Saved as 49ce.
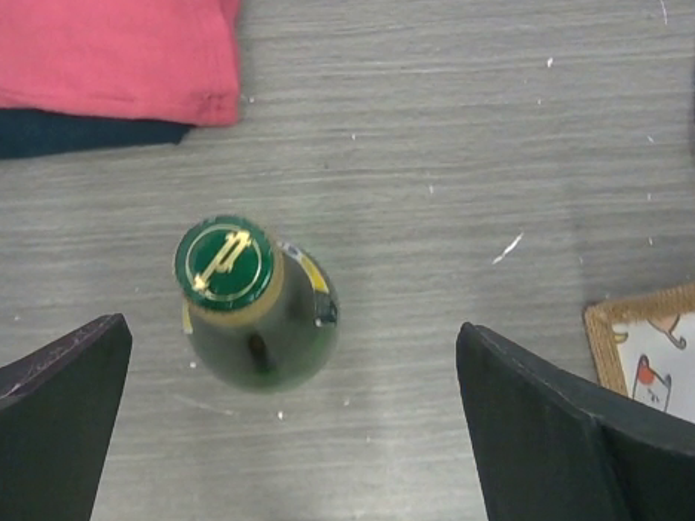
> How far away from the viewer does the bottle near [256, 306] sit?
5.7 inches
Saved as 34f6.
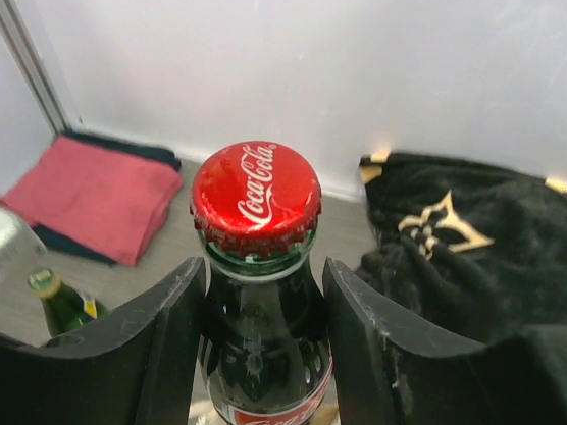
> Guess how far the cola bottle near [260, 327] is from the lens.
4.9 inches
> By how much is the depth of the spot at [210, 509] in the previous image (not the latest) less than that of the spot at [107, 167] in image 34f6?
14.1 inches
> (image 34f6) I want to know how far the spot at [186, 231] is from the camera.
25.4 inches
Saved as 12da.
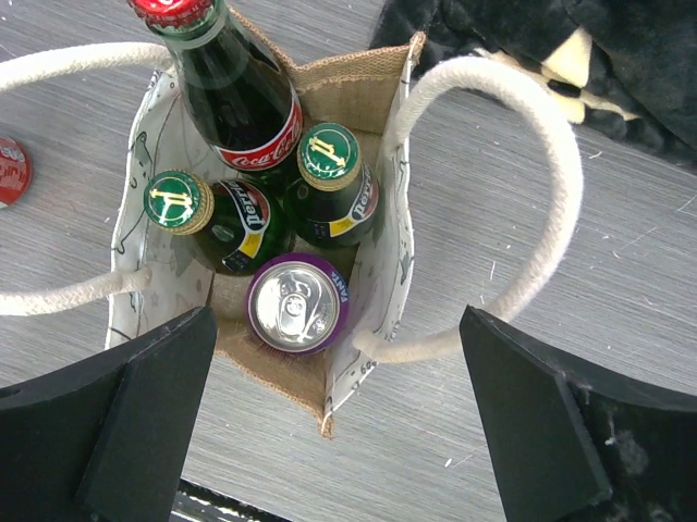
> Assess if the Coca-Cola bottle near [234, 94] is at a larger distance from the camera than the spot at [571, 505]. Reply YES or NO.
YES
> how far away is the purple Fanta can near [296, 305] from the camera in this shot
10.0 inches
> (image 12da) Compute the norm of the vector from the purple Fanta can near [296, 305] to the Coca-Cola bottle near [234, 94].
4.8 inches
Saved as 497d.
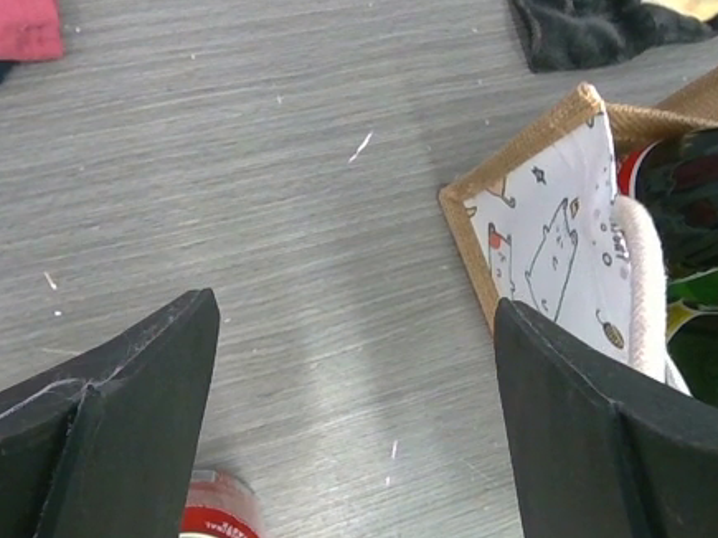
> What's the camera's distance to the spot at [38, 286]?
13.4 inches
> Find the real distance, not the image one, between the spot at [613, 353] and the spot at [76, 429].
8.9 inches
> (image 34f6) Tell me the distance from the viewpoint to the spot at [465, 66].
20.6 inches
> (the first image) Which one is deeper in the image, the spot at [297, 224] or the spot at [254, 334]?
the spot at [297, 224]
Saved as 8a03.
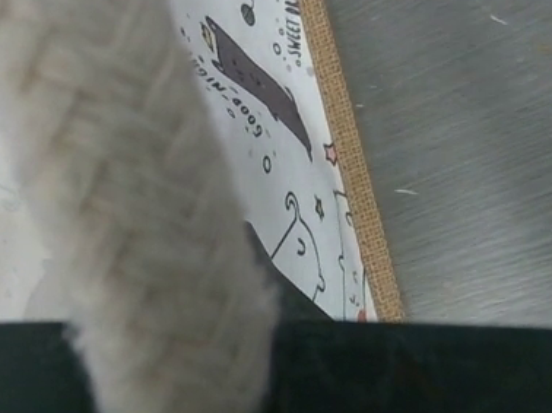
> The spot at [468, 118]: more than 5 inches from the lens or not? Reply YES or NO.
YES
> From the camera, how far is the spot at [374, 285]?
11.1 inches
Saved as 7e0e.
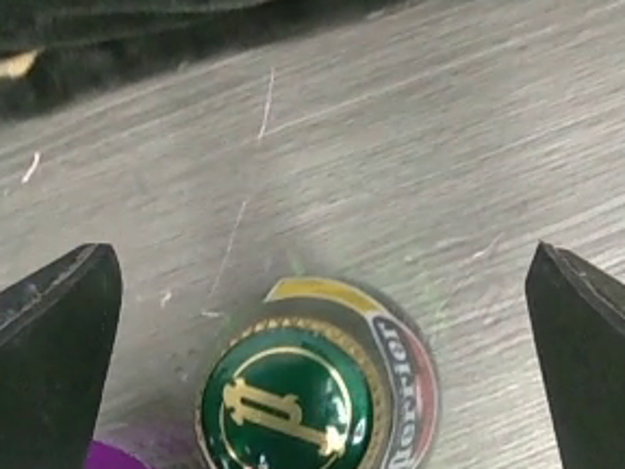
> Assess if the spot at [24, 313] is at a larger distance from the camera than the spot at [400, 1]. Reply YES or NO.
NO
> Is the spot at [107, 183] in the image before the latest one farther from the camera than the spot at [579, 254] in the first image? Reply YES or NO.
NO
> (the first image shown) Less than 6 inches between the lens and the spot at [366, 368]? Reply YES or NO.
NO
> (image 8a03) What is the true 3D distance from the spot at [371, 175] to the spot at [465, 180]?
1.8 inches
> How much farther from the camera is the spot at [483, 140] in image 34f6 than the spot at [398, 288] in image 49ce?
10.1 inches
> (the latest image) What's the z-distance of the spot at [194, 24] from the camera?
12.2 inches
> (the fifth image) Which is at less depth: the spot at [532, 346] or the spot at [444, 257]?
the spot at [532, 346]
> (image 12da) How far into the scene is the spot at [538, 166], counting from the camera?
14.7 inches
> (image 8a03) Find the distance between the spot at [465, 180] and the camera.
11.7 inches
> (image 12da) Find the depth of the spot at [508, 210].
14.6 inches
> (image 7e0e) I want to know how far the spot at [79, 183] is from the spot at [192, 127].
1.9 inches
